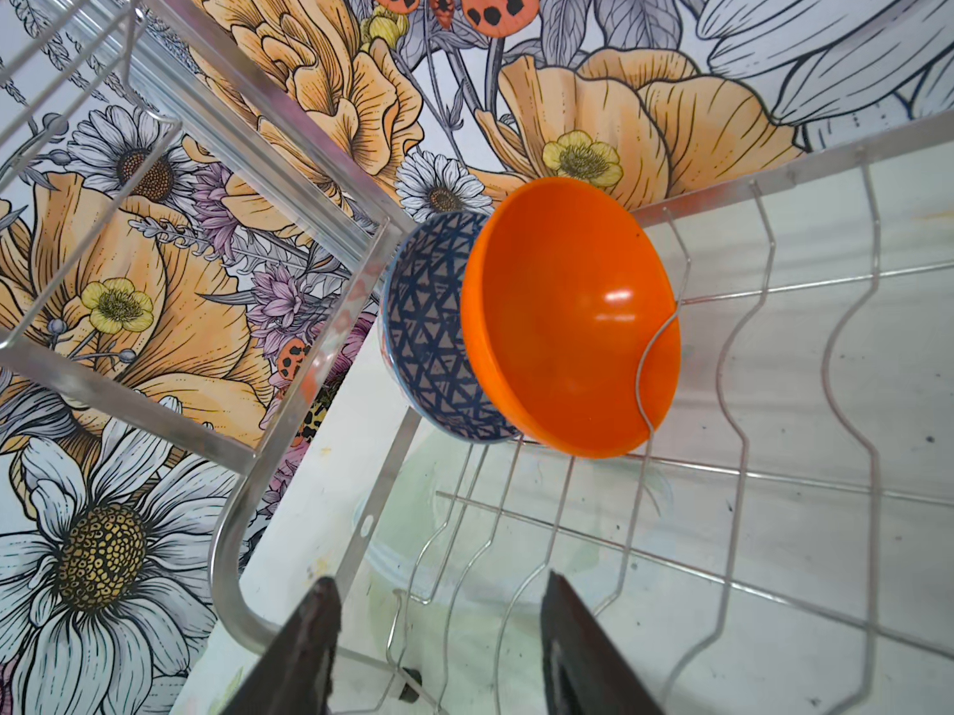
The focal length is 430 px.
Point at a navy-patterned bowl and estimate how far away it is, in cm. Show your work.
Location: (422, 326)
Endpoints: (426, 219), (456, 437)
Size in pixels = √((456 − 426)² + (437 − 219)²) = 220 px
Physical size ≈ 10.3 cm
Distance from the camera = focal length × physical size / size in pixels = 430 × 10.3 / 220 = 20.1 cm
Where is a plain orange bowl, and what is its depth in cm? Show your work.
Location: (567, 289)
Endpoints: (538, 439), (592, 186)
Size in pixels = √((592 − 538)² + (439 − 186)²) = 259 px
Physical size ≈ 11.1 cm
Distance from the camera = focal length × physical size / size in pixels = 430 × 11.1 / 259 = 18.4 cm
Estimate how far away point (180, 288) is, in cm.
51.0
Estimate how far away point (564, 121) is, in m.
0.331
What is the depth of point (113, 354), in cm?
47.3
